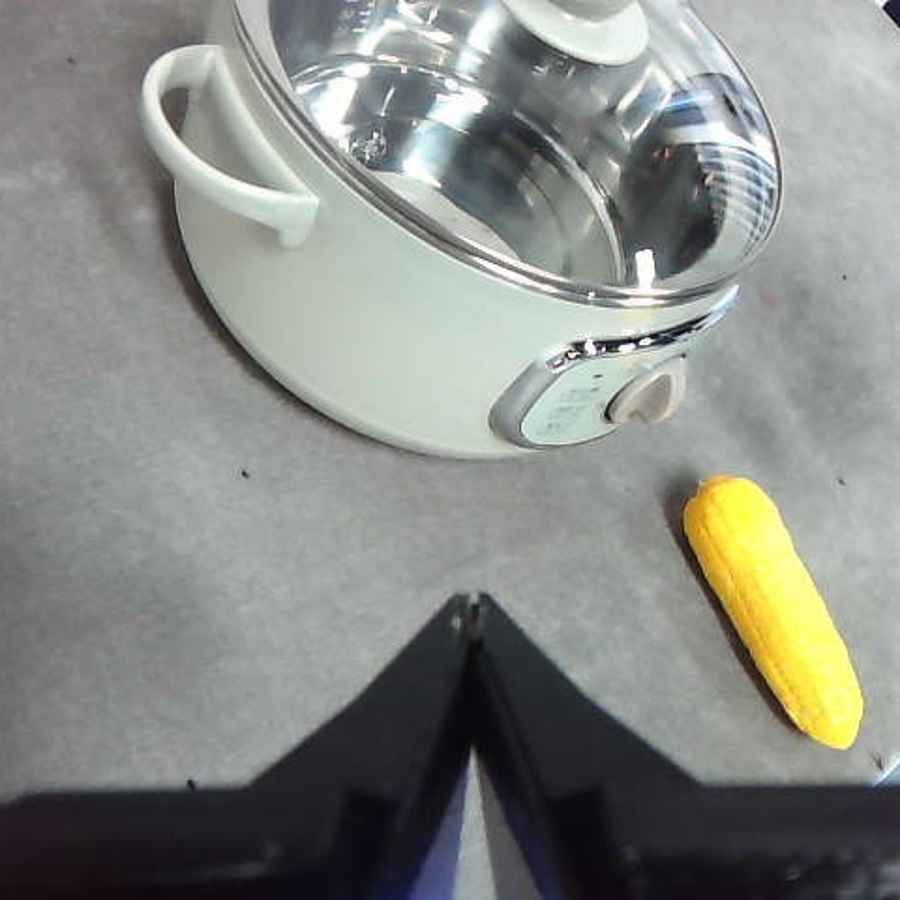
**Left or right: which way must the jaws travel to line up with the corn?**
Right

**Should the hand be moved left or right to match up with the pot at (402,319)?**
Left

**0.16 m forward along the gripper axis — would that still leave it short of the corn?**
Yes

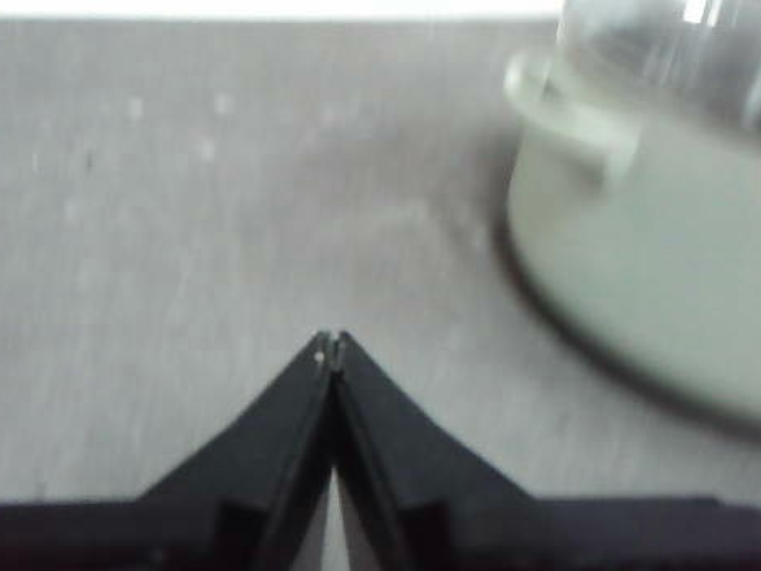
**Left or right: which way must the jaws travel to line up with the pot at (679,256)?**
Right

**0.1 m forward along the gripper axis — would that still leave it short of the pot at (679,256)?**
Yes

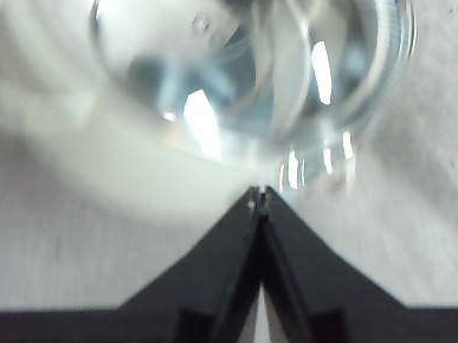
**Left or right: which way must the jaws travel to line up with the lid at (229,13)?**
Left

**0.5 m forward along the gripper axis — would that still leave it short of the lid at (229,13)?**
No

